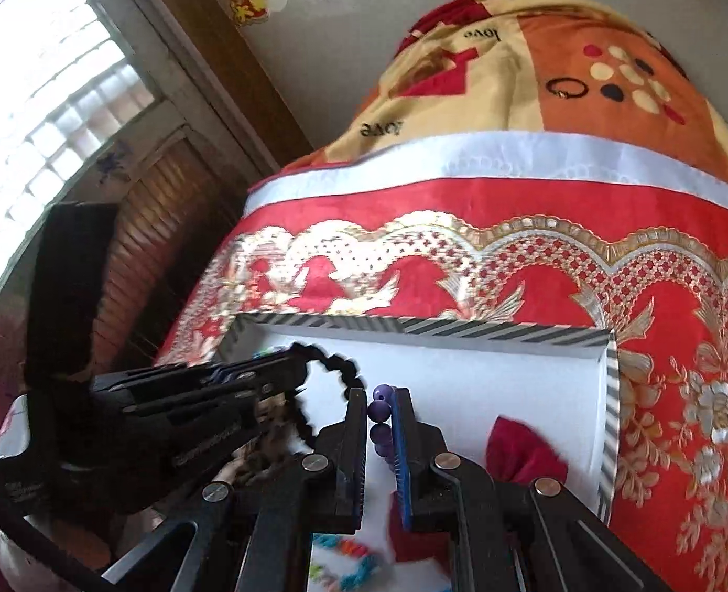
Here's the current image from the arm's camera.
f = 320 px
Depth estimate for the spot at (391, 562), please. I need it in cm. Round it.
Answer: 15
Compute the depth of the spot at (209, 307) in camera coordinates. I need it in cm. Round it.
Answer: 43
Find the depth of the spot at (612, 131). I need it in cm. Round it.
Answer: 19
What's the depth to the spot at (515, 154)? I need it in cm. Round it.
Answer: 24
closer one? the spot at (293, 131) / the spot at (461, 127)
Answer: spot at (461, 127)
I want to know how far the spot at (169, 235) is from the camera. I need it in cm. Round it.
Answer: 54
